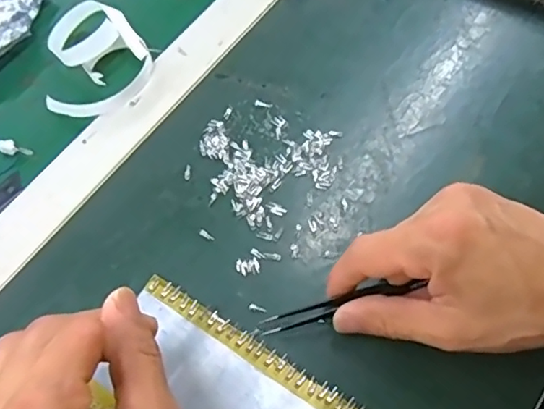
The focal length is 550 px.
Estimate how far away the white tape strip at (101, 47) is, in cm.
40.3
